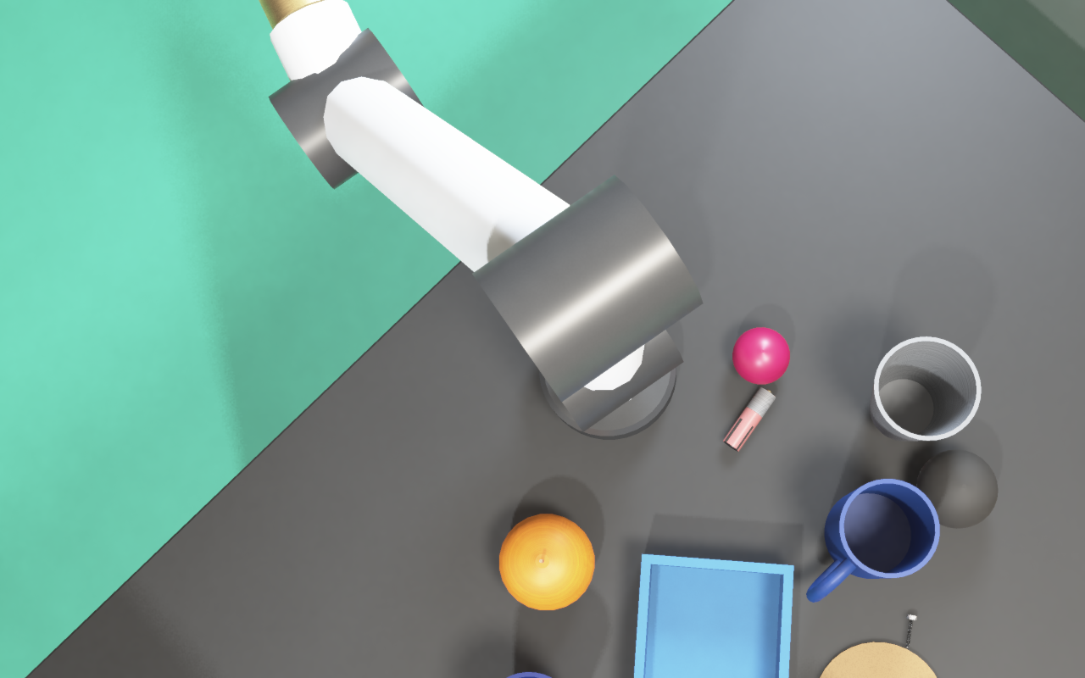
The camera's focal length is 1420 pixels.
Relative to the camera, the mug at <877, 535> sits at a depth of 104.9 cm.
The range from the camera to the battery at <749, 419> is 106.3 cm.
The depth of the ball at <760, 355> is 104.2 cm.
